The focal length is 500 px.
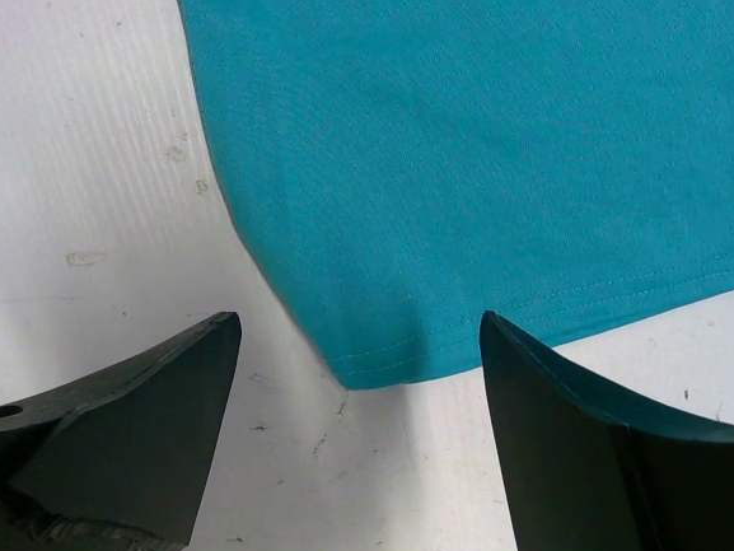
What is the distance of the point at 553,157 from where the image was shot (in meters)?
0.205

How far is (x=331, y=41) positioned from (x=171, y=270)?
107 mm

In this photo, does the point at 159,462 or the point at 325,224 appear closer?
the point at 159,462

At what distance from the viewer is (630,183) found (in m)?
0.211

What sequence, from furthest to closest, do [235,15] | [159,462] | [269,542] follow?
[269,542], [235,15], [159,462]

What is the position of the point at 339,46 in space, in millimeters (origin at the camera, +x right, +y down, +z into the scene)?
(-11, -88, 189)

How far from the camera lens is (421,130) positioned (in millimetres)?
197

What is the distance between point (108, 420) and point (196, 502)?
4.9 centimetres

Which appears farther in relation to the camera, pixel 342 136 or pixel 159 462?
pixel 342 136

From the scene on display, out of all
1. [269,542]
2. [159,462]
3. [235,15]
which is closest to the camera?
[159,462]

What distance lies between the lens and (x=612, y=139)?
0.207m

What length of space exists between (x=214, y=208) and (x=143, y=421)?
0.116 metres

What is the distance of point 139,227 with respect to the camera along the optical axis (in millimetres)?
191

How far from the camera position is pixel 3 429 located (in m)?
0.064

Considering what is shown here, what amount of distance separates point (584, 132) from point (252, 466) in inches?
7.78

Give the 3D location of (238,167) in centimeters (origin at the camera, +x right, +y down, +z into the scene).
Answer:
(-4.9, -4.1, 18.9)

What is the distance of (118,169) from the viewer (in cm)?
18.7

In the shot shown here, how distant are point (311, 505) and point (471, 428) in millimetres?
77

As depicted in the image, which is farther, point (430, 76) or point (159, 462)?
point (430, 76)

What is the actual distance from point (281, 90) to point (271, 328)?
0.093 m

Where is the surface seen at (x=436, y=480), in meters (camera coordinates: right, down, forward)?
(0.031, 0.091, 0.221)

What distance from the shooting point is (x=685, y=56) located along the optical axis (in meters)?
0.206

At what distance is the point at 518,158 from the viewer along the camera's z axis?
20.4 cm
